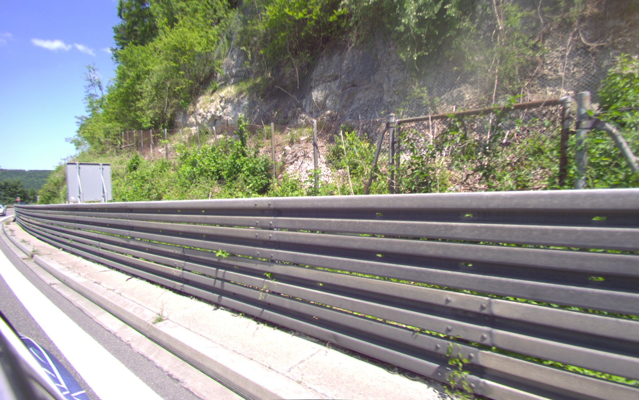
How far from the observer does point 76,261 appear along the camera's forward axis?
26.6 feet

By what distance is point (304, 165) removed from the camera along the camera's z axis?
10.3m

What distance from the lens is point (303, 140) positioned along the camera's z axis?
44.6 ft

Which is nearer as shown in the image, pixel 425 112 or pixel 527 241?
pixel 527 241

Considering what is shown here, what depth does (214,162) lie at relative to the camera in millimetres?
12374

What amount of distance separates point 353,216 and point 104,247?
6.55 metres

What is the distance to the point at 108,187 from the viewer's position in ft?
38.2

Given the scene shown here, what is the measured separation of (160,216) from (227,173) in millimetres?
5819

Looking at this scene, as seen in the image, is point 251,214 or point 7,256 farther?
point 7,256

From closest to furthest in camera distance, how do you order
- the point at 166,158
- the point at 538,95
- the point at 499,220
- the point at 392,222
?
1. the point at 499,220
2. the point at 392,222
3. the point at 538,95
4. the point at 166,158

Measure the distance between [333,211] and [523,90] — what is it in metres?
2.23

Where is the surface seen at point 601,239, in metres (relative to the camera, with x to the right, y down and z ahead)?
(1.46, 0.20, 1.69)

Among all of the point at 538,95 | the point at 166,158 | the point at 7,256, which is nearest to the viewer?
the point at 538,95

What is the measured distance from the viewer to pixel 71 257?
860 cm

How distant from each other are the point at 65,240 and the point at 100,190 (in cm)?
236

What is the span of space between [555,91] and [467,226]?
171cm

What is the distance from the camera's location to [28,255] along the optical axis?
1001 cm

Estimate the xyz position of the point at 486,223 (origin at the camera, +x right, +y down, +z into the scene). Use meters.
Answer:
(1.06, 0.14, 2.04)

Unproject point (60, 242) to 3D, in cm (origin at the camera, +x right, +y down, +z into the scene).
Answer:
(-796, 132, 1040)

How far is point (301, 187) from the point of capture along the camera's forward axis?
23.9 ft

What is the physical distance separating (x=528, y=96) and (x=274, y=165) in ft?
22.4

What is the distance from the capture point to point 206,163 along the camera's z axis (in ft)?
40.0

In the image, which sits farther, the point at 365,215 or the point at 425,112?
the point at 425,112
